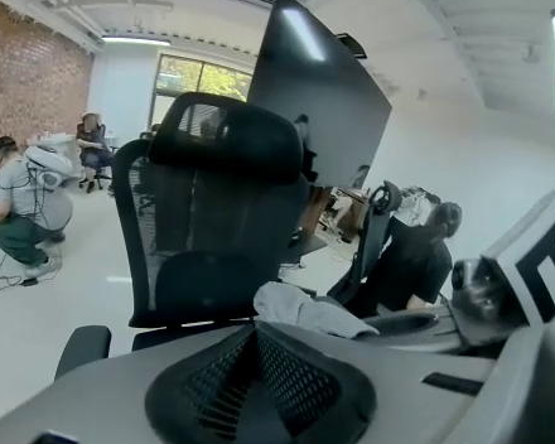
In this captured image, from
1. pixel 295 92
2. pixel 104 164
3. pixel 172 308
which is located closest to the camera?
pixel 172 308

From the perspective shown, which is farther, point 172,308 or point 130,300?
point 130,300

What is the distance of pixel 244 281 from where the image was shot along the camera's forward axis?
562 mm

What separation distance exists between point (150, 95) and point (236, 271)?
14.792 ft

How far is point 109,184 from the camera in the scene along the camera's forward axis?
2.63 meters

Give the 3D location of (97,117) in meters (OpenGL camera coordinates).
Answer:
(-2.999, 1.809, -2.176)

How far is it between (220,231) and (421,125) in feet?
12.96

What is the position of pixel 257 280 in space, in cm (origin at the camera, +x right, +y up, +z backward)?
(-6.1, -18.7, -58.7)

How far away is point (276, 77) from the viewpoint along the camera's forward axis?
597mm

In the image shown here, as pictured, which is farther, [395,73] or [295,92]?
[395,73]

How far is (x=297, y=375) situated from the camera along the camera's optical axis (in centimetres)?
6.7

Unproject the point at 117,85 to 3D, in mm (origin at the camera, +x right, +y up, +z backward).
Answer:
(-3215, 2884, -2631)

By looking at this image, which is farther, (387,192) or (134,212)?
(387,192)

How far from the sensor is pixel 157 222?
0.39 metres

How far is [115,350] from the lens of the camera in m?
0.76

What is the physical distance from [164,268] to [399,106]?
4.24 metres

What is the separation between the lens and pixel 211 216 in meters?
0.44

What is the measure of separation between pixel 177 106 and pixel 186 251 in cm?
33.4

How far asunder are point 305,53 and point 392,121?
3398 millimetres

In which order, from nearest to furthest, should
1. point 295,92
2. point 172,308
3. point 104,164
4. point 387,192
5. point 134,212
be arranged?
1. point 134,212
2. point 172,308
3. point 295,92
4. point 387,192
5. point 104,164

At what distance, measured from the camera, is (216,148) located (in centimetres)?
37.7

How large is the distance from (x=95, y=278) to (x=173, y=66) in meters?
4.34

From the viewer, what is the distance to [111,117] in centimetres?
282.0
